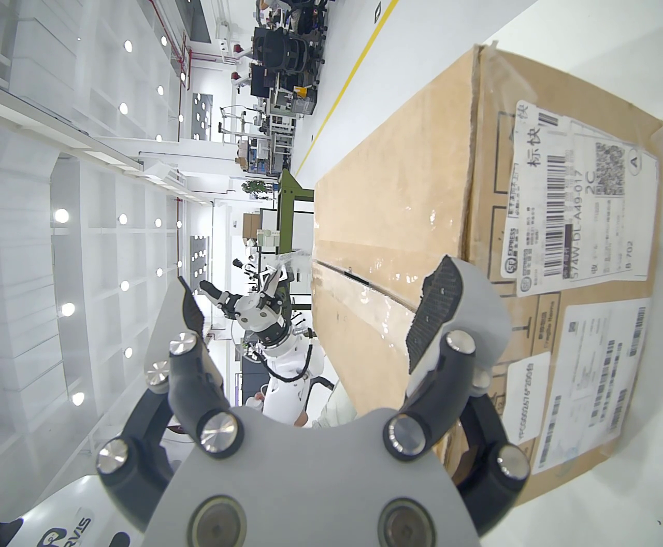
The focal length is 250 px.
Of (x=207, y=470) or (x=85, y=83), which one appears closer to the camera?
(x=207, y=470)

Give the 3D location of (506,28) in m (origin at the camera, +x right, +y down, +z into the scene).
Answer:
(0.189, -0.240, 0.218)

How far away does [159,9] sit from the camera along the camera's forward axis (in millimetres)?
4593

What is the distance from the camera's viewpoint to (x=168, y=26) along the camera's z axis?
498.6 cm

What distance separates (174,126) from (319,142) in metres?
4.814

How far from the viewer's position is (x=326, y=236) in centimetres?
31.2

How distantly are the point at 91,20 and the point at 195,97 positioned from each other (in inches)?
101.74

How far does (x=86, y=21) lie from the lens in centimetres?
318.2

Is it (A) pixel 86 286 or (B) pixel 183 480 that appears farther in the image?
(A) pixel 86 286

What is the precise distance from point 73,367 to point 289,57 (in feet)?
19.332

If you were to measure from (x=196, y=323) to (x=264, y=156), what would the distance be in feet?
19.250

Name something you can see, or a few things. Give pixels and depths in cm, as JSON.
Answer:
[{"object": "box", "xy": [394, 218], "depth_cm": 15.4}]

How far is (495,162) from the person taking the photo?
0.317 feet

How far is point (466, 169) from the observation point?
99 mm

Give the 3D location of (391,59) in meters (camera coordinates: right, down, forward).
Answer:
(0.490, -1.410, 1.606)

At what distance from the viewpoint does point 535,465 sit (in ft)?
0.418

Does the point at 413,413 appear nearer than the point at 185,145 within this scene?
Yes

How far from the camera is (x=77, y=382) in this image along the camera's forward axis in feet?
13.087
